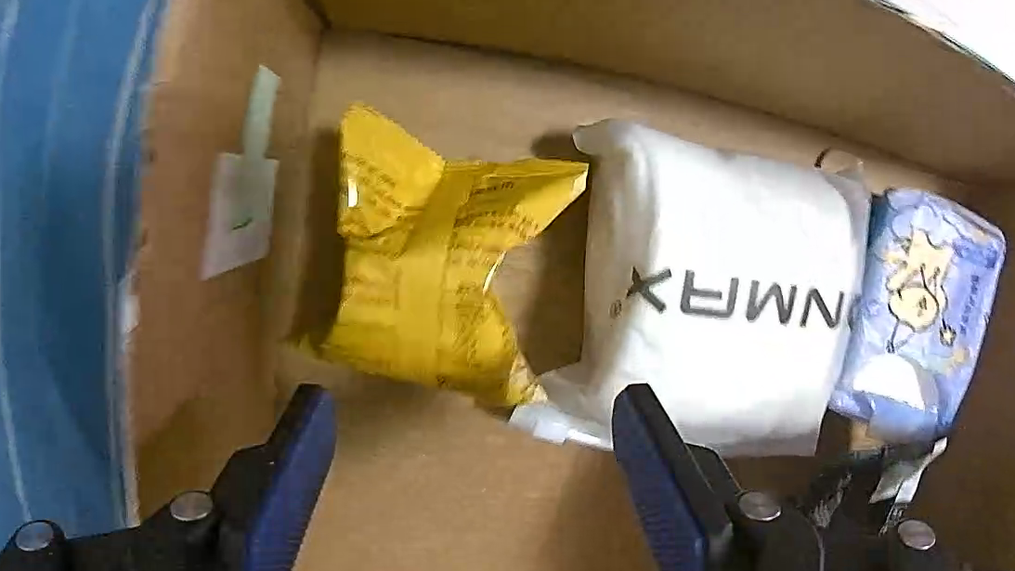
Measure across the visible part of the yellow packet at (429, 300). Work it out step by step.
True size ≈ 6.2 cm
Endpoints: (412, 382), (460, 161)
Size in the image = √((460 - 412)² + (382 - 161)²) = 226 px
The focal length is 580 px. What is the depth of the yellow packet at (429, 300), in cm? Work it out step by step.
Depth = focal length × true size / size in the image = 580 × 6.2 / 226 = 15.9 cm
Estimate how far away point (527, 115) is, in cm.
17.5
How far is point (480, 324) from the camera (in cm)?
14.7
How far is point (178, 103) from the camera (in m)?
0.099
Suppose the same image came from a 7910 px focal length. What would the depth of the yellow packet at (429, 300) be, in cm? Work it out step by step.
Depth = focal length × true size / size in the image = 7910 × 6.2 / 226 = 217.0 cm
